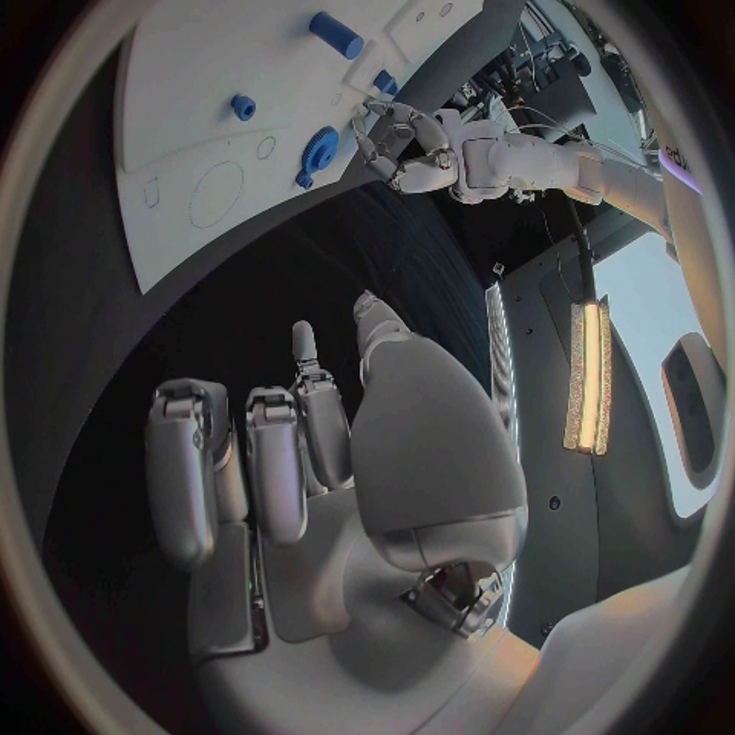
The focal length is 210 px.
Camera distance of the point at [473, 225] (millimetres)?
Roughly 2074 millimetres
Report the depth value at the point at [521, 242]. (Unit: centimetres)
Roughly 202.8 centimetres
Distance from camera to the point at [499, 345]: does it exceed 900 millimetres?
Yep
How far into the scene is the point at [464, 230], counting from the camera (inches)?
Roughly 83.1 inches
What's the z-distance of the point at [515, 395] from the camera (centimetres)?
Roughly 144.5 centimetres
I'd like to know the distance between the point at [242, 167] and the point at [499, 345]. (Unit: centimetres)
Roughly 230.1 centimetres
